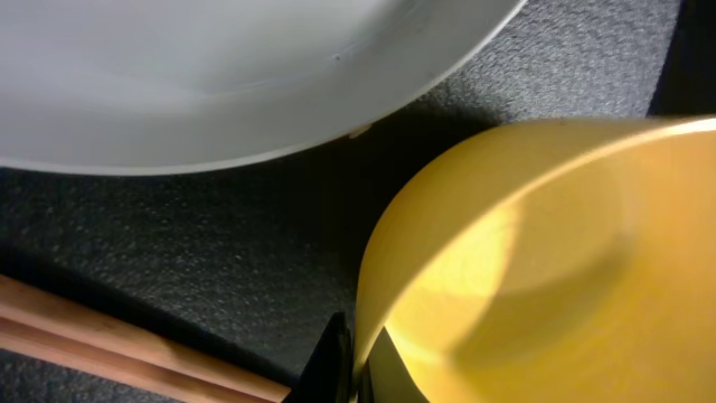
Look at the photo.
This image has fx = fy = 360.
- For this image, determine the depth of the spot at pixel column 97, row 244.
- It's about 3.4 inches away.
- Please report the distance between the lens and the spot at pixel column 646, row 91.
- That's 5.1 inches.
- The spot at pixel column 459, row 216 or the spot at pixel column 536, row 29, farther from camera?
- That's the spot at pixel column 536, row 29.
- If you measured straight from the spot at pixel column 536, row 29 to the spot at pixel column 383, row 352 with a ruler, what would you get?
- Just about 3.9 inches.
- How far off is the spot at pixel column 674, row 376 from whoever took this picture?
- Estimated at 4.3 inches.
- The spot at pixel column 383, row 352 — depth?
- Its depth is about 2.8 inches.
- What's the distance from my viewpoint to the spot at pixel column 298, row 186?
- 3.9 inches from the camera.
